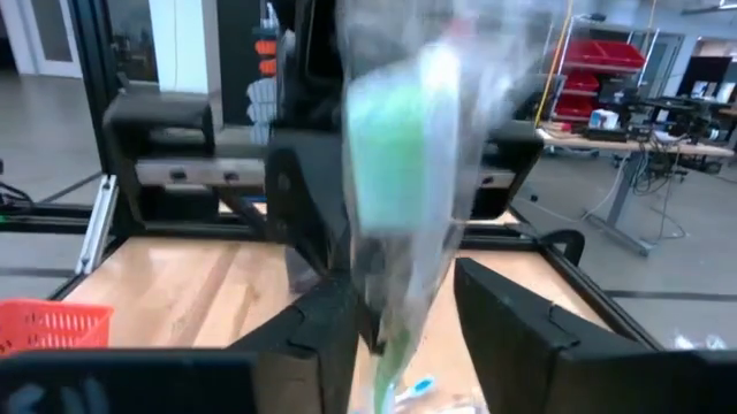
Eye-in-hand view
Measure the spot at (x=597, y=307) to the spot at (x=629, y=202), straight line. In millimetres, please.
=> about 2836 mm
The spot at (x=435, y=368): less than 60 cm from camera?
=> yes
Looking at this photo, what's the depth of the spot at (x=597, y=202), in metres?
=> about 3.488 m
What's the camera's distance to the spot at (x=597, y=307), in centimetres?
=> about 53.3 cm
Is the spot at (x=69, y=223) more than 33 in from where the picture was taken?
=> no
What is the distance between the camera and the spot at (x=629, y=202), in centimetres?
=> about 282.4 cm
